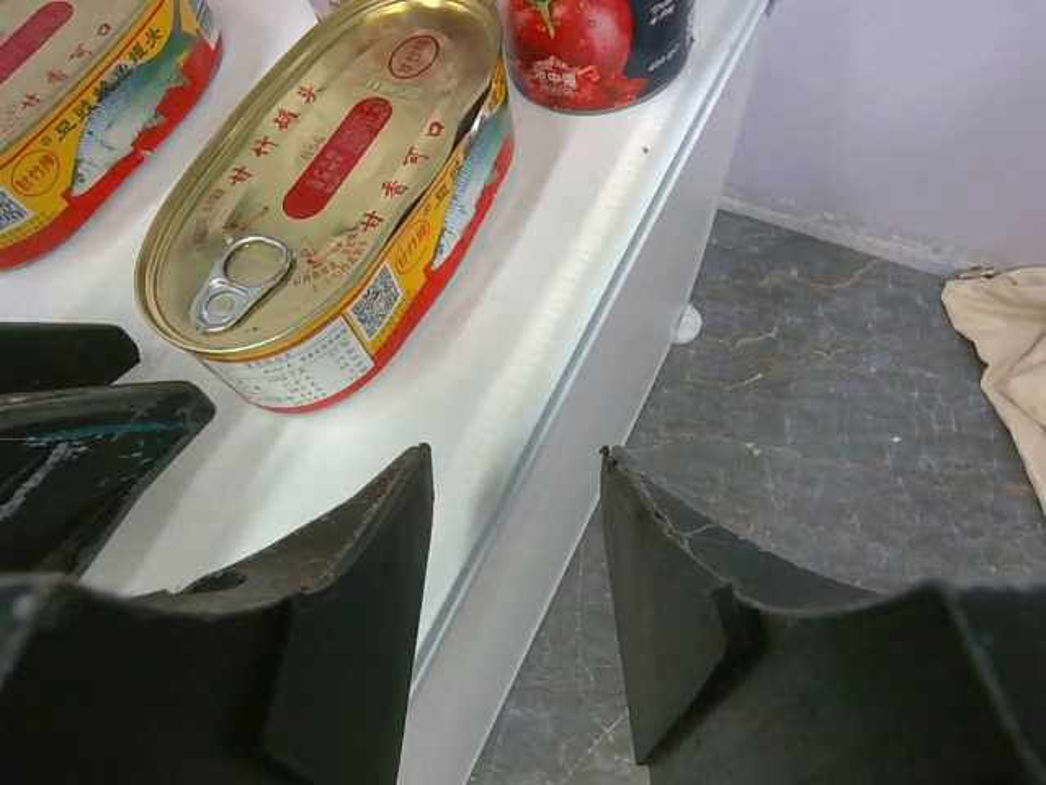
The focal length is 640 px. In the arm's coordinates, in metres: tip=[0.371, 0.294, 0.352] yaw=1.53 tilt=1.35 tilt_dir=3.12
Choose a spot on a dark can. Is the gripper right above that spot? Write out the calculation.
Dark can: pixel (582, 56)
Where the gripper would land: (526, 510)
Gap right in the image ≈ 0.022 m
Gap up in the image ≈ 0.143 m
Image right, in the arm's axes = (cos(yaw), sin(yaw)) = (cos(1.53), sin(1.53)) = (0.041, 0.999)
Image up, in the arm's axes = (-sin(yaw), cos(yaw)) = (-0.999, 0.041)
Move = gap right × image right + gap up × image up = 0.022 × (0.041, 0.999) + 0.143 × (-0.999, 0.041) = (-0.142, 0.028) m
New position = tip + move = (0.371, 0.294) + (-0.142, 0.028) = (0.229, 0.322) m
Distance to move = √((-0.142)² + 0.028²) = 0.145 m
Lined up (within 0.02 m)? 0.145 ≥ 0.02, so no
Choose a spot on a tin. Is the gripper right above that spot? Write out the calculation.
Tin: pixel (303, 246)
Where the gripper would land: (526, 510)
Gap right in the image ≈ -0.059 m
Gap up in the image ≈ 0.063 m
Image right, in the arm's axes = (cos(yaw), sin(yaw)) = (cos(1.53), sin(1.53)) = (0.041, 0.999)
Image up, in the arm's axes = (-sin(yaw), cos(yaw)) = (-0.999, 0.041)
Move = gap right × image right + gap up × image up = -0.059 × (0.041, 0.999) + 0.063 × (-0.999, 0.041) = (-0.065, -0.056) m
New position = tip + move = (0.371, 0.294) + (-0.065, -0.056) = (0.306, 0.238) m
Distance to move = √((-0.065)² + (-0.056)²) = 0.086 m
Lined up (within 0.02 m)? 0.086 ≥ 0.02, so no
